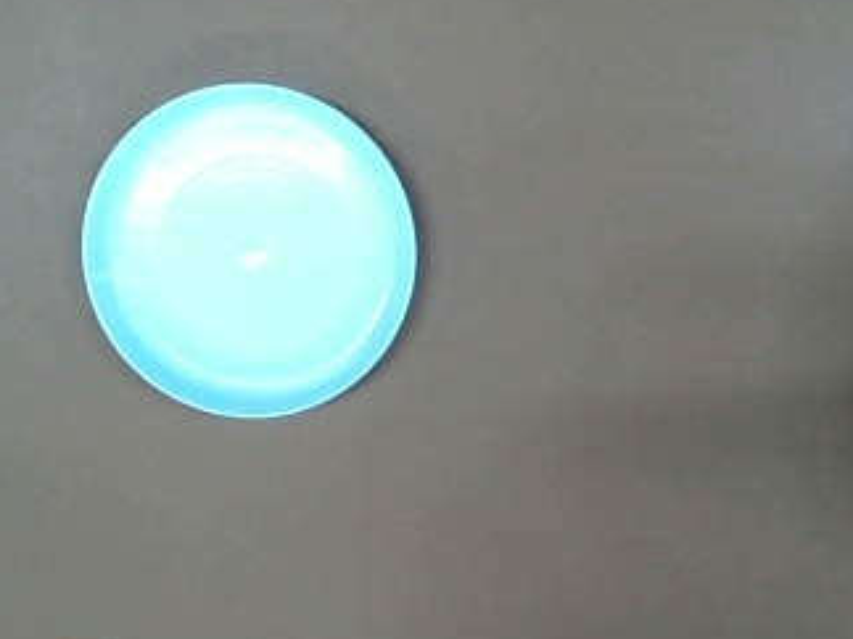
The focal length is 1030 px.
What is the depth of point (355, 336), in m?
0.58
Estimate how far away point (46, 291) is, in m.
0.58
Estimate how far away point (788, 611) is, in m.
0.61
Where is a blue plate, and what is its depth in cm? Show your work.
Location: (252, 254)
Edge pixels: (83, 250), (415, 250)
Size in pixels = 415 − 83 = 332 px
Real size ≈ 18.4 cm
Distance = focal length × real size ÷ size in pixels = 1030 × 18.4 ÷ 332 = 57.1 cm
